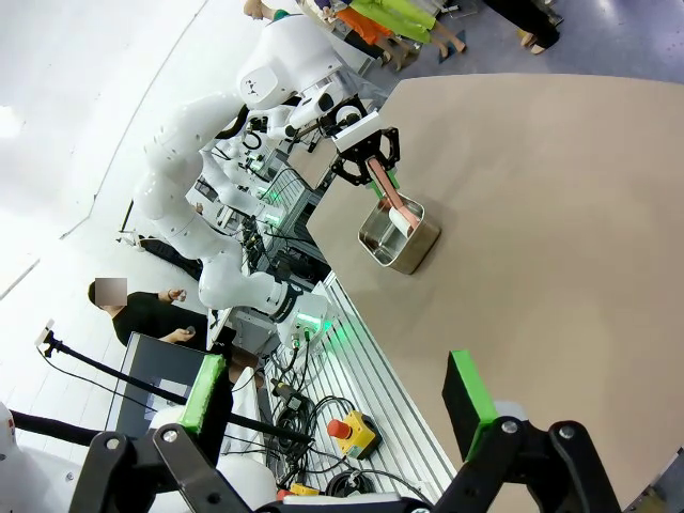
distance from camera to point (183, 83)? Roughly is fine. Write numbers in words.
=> twelve feet
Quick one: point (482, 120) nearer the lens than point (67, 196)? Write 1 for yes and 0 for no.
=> 1
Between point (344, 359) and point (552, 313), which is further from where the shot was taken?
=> point (344, 359)
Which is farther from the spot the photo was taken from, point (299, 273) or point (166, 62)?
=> point (166, 62)
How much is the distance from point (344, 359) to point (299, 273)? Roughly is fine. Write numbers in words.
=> six feet
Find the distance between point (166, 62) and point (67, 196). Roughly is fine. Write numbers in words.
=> seven feet
